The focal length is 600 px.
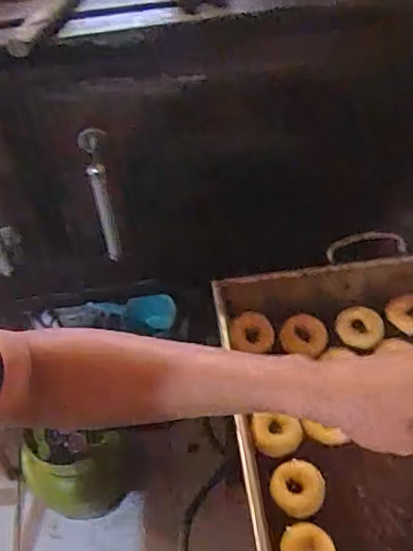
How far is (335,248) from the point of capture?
3.149ft

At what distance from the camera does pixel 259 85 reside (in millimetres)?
880

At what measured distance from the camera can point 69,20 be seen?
31.31 inches

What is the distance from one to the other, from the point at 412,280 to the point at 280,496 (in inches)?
15.65

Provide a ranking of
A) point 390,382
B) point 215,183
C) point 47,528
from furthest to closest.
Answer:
point 47,528 > point 215,183 > point 390,382

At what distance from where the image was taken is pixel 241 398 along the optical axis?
1.621 feet

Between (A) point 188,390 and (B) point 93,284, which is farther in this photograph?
(B) point 93,284

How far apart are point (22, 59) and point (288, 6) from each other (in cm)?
37.0

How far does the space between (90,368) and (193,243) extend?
0.632 m

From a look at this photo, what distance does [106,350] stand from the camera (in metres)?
0.501

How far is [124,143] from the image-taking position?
35.44 inches

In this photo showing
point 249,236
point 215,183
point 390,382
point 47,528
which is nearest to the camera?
point 390,382

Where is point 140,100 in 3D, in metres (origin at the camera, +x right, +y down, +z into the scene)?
(-0.094, -0.247, 0.854)

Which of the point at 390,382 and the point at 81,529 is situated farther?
the point at 81,529

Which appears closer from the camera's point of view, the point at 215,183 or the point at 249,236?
the point at 215,183

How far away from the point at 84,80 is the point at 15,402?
1.634ft

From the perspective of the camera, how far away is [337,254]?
0.963 meters

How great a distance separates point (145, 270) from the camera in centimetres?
115.4

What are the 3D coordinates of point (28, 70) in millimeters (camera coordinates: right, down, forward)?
(-246, -283, 832)

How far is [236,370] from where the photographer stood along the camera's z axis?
495 mm

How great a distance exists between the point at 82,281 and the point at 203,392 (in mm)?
729

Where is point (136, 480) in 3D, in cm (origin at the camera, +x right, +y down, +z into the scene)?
(-19.2, 55.8, 163.6)

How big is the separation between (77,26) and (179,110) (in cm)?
17.6
